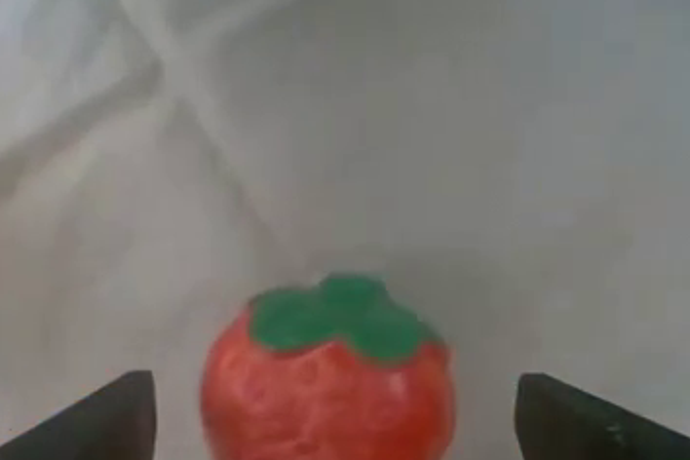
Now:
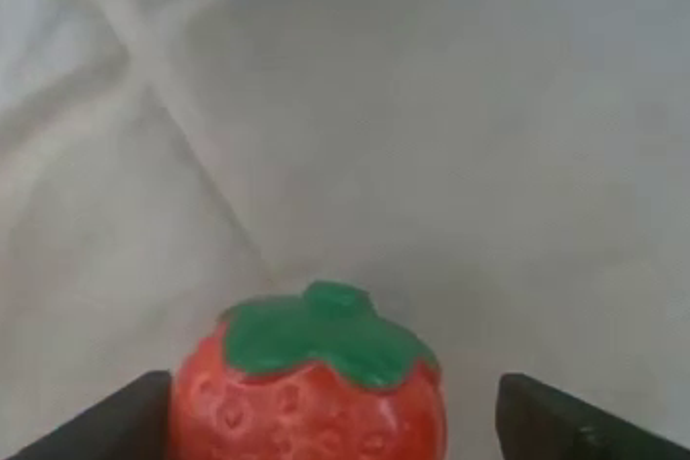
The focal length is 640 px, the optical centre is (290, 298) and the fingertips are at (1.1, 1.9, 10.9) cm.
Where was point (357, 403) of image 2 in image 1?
[370, 377]
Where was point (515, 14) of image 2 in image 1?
[523, 26]
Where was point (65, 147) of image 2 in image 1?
[103, 153]
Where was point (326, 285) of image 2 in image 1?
[342, 276]
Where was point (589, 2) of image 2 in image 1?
[592, 14]
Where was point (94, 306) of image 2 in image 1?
[129, 296]
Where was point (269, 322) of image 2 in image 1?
[291, 308]
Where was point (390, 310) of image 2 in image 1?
[403, 299]
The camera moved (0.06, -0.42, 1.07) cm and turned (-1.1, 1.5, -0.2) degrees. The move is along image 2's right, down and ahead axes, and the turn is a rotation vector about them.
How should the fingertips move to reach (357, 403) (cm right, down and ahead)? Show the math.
In image 1: (370, 377)
Lens distortion: small
Without the rotation = (370, 377) rotated by (1.1, -1.5, 0.2) degrees = (353, 365)
Parallax in y = 365 - 403 = -38 px
Pixels from centre = 365 - 298 = 67 px
Depth = (focal length × move down - pixels from centre × move ahead) / parallax = (640 × (-0.42) - 67 × 1.07) / (-38) = (-268.8 - 71.69) / (-38) = -340.49 / (-38) = 9.0 cm
Right of the camera = (x - centre x) × depth / focal length = (357 - 290) × 9.0 / 640 = 0.9 cm
Down from the camera = (y - centre y) × depth / focal length = (403 - 298) × 9.0 / 640 = 1.5 cm
From the fingertips = (right, down, depth) - fingertips = (0.9, 1.5, 9.0) - (1.1, 1.9, 10.9) = (-0.2, -0.4, -1.9) cm
Between the fingers? maybe
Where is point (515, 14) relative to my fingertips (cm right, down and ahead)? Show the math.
In image 1: (523, 26)
Lens distortion: small
Without the rotation = (523, 26) rotated by (1.1, -1.5, 0.2) degrees = (507, 15)
Parallax in x = 507 - 515 = -8 px, too small to triangulate
Depth by eye ≈ 11.7 cm
Right of the camera = (x - centre x) × depth / focal length = (515 - 290) × 11.7 / 640 = 4.1 cm
Down from the camera = (y - centre y) × depth / focal length = (14 - 298) × 11.7 / 640 = -5.2 cm
From the fingertips = (right, down, depth) - fingertips = (4.1, -5.2, 11.7) - (1.1, 1.9, 10.9) = (3.0, -7.1, 0.8) cm
Between the fingers? no
